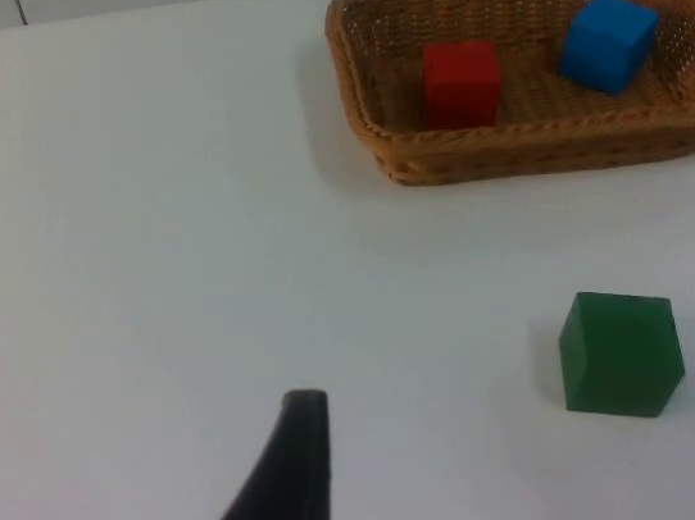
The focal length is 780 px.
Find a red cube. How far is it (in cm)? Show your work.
Pixel: (462, 72)
Endpoints: (425, 87), (501, 83)
Size in pixels = sqrt((501 - 425)^2 + (87 - 83)^2) = 76 px
True size ≈ 5.2 cm
Distance = focal length * true size / size in pixels = 780 * 5.2 / 76 = 53.4 cm
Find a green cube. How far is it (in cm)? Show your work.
Pixel: (622, 360)
Endpoints: (617, 414), (626, 296)
Size in pixels = sqrt((626 - 617)^2 + (414 - 296)^2) = 118 px
True size ≈ 6.6 cm
Distance = focal length * true size / size in pixels = 780 * 6.6 / 118 = 43.6 cm
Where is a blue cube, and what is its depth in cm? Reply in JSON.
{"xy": [611, 36], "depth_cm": 58.0}
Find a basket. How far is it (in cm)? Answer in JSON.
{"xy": [559, 126], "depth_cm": 51.5}
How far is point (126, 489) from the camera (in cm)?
42.5
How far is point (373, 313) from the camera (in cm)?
49.6
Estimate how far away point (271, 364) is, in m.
0.474
